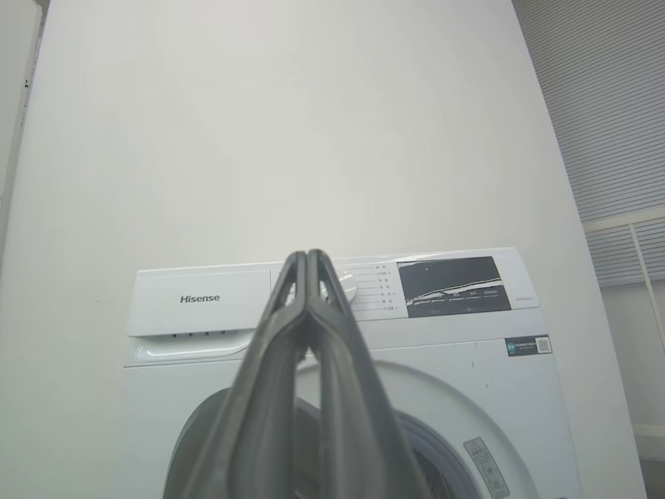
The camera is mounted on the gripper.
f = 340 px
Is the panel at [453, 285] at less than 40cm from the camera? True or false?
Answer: false
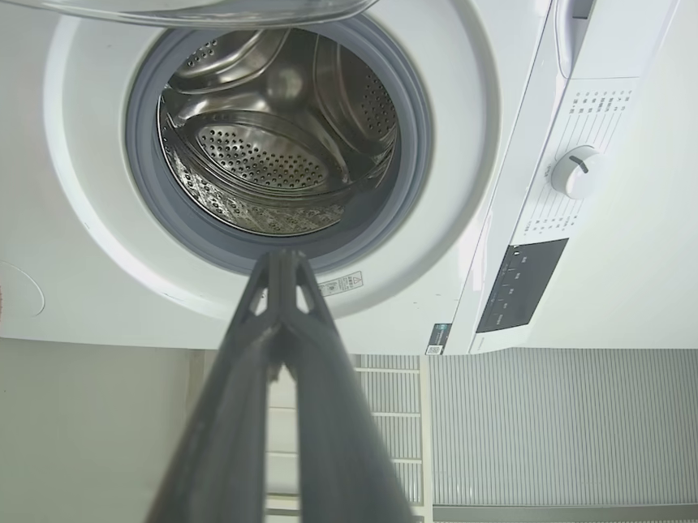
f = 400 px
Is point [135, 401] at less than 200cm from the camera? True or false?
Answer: true
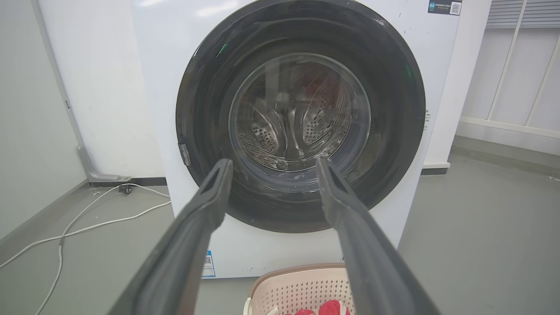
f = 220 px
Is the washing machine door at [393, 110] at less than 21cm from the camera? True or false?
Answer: false
